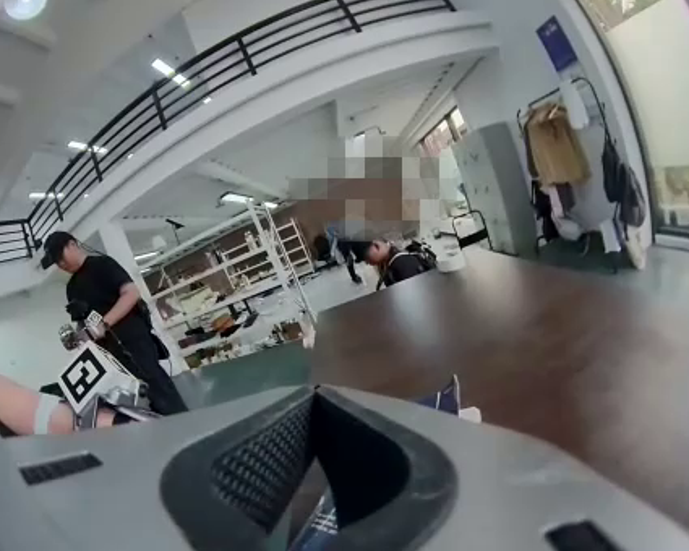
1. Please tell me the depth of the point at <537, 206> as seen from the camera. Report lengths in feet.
7.9
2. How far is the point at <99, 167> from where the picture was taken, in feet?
7.9
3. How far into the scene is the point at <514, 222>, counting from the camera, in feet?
9.6
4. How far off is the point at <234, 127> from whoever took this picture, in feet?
7.3
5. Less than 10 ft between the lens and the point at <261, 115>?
Yep
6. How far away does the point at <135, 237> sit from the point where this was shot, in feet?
13.5
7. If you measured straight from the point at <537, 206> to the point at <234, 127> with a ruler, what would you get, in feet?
11.4
